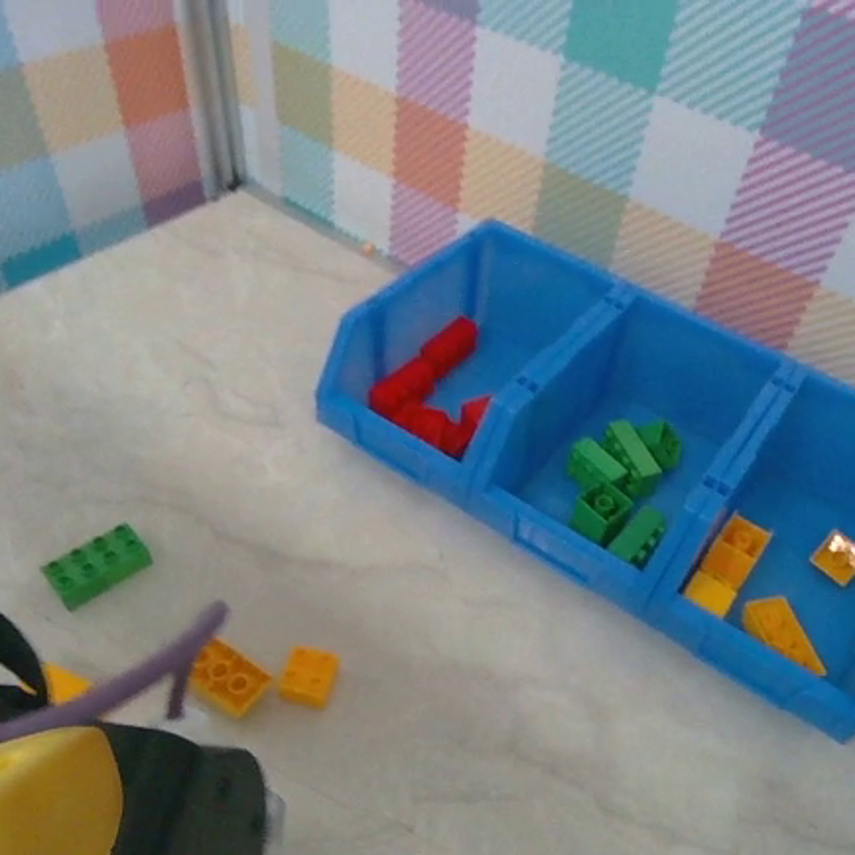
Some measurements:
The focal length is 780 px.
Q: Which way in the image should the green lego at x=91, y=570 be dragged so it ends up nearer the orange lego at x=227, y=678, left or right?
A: right
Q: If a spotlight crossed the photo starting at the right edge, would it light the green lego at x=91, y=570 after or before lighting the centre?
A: after
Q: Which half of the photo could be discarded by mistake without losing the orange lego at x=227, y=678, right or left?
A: right
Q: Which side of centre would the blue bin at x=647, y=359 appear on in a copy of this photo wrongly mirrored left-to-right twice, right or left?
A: right
